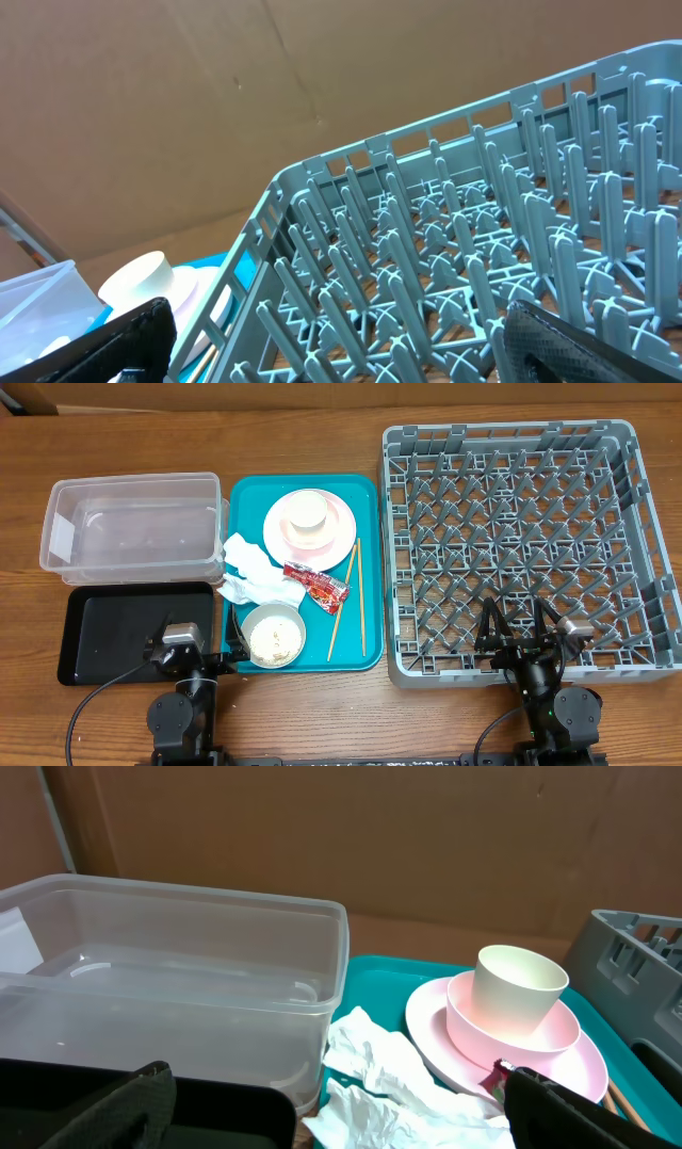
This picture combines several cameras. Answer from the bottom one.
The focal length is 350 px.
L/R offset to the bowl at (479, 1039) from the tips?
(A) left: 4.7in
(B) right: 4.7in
B
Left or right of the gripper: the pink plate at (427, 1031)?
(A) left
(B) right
B
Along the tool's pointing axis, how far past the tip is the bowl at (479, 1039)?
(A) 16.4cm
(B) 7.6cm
A
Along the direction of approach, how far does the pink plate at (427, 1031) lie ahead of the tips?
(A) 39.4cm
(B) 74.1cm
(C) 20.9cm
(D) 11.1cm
C
